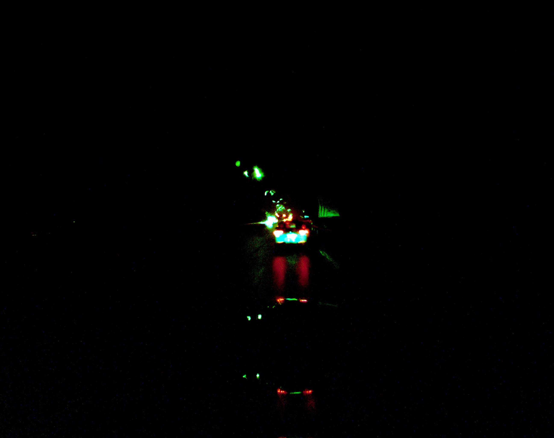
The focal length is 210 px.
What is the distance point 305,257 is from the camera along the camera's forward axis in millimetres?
8254

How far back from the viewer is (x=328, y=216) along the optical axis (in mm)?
21286

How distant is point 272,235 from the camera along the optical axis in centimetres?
999

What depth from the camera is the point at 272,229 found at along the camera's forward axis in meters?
10.1

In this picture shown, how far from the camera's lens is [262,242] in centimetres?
1364

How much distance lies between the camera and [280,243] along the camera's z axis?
9869mm

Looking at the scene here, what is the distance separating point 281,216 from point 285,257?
52.2 metres

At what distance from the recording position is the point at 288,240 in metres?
9.86

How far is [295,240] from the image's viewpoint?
32.4 feet

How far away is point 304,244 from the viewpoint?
9872mm

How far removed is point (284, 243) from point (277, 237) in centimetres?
46

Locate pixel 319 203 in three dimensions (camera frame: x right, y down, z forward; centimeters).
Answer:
(396, -141, 2136)

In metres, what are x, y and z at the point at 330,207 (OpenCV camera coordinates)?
(5.12, -1.01, 21.29)

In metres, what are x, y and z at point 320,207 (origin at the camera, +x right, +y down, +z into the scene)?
(4.11, -1.06, 21.34)
